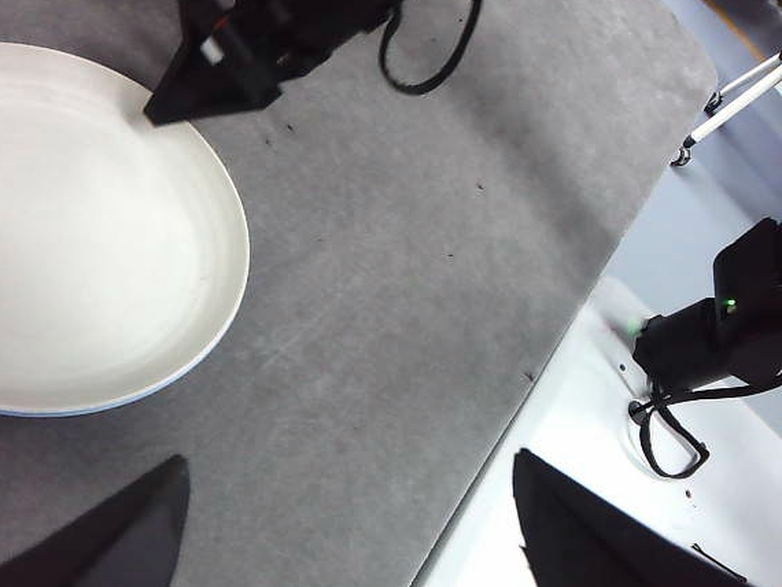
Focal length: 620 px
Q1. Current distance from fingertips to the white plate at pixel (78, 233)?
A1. About 26.2 cm.

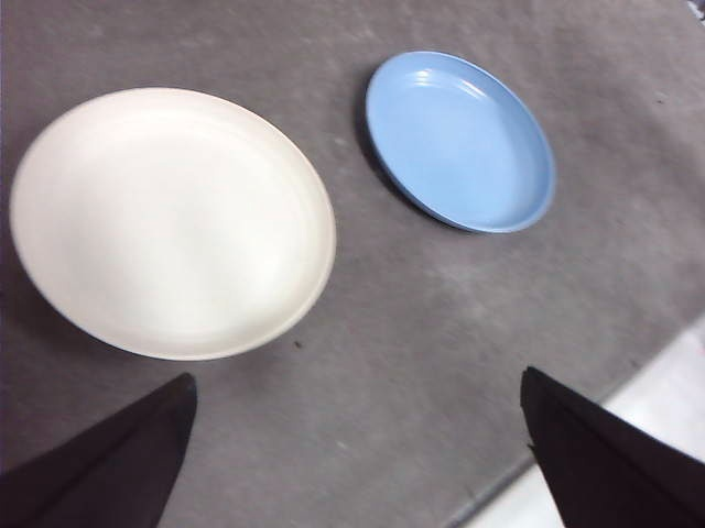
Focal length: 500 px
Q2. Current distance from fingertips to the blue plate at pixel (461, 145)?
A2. About 41.2 cm.

